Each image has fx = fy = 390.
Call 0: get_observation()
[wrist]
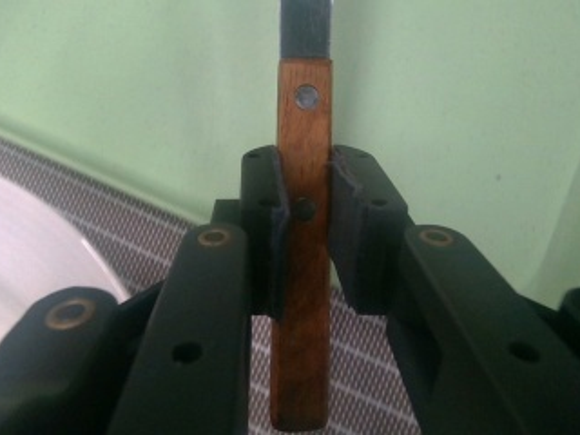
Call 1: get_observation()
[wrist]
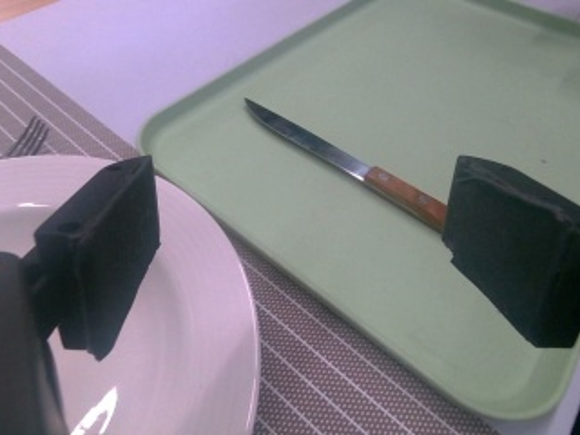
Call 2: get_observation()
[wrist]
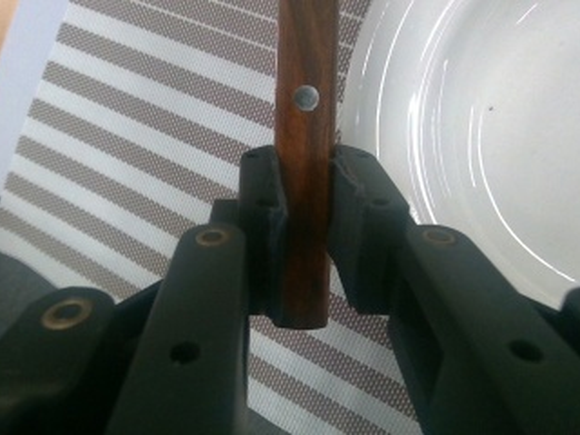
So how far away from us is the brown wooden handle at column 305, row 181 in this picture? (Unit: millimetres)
The brown wooden handle at column 305, row 181 sits about 96 millimetres away.
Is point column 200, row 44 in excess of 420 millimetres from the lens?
No.
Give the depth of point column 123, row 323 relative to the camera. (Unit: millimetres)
Around 67 millimetres.
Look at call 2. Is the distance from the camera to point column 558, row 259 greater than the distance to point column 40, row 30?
No.
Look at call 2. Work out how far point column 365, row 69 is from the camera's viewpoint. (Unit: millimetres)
The camera is 139 millimetres from point column 365, row 69.
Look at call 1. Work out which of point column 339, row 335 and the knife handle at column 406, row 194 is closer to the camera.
That would be point column 339, row 335.
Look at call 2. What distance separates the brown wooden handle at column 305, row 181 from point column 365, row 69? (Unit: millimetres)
Best guess: 66 millimetres.
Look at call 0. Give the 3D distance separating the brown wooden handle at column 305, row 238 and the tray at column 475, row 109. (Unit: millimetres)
My estimate is 90 millimetres.
